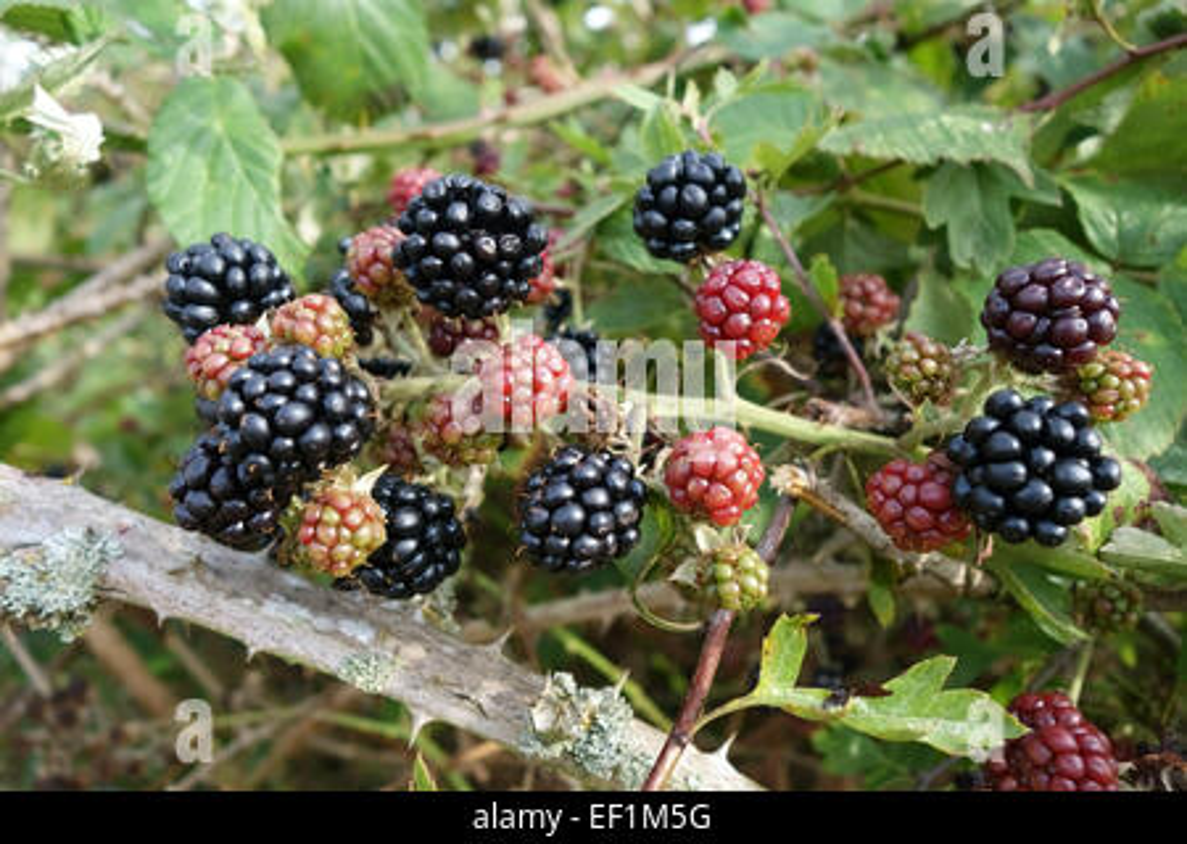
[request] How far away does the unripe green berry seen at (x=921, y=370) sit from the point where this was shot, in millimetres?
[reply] The depth is 190 mm.
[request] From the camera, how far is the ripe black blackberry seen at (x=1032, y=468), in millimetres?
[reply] It's about 171 mm away.
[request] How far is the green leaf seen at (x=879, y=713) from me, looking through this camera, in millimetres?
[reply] Approximately 180 mm.
